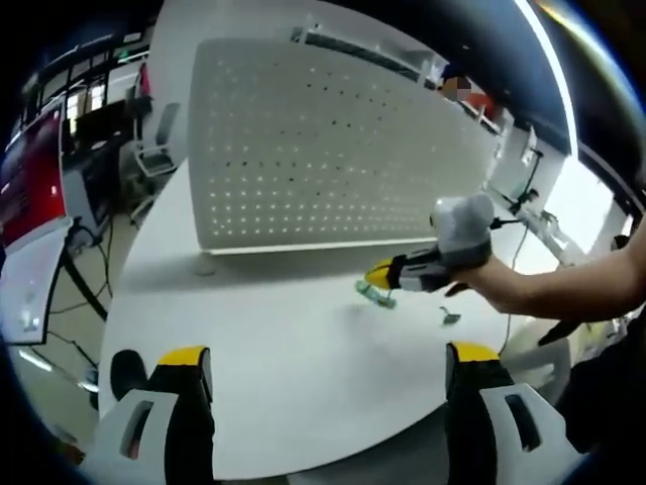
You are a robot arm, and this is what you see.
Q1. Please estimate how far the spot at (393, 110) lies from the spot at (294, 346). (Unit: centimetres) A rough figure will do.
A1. Around 41 cm.

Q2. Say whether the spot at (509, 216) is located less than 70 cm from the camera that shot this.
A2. nope

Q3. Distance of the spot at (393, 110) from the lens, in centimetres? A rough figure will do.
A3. It's roughly 30 cm from the lens.

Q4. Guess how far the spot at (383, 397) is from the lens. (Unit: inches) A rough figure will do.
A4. That's 9 in.

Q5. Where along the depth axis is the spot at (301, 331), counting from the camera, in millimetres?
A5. 301 mm from the camera.

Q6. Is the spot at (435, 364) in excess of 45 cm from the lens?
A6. nope

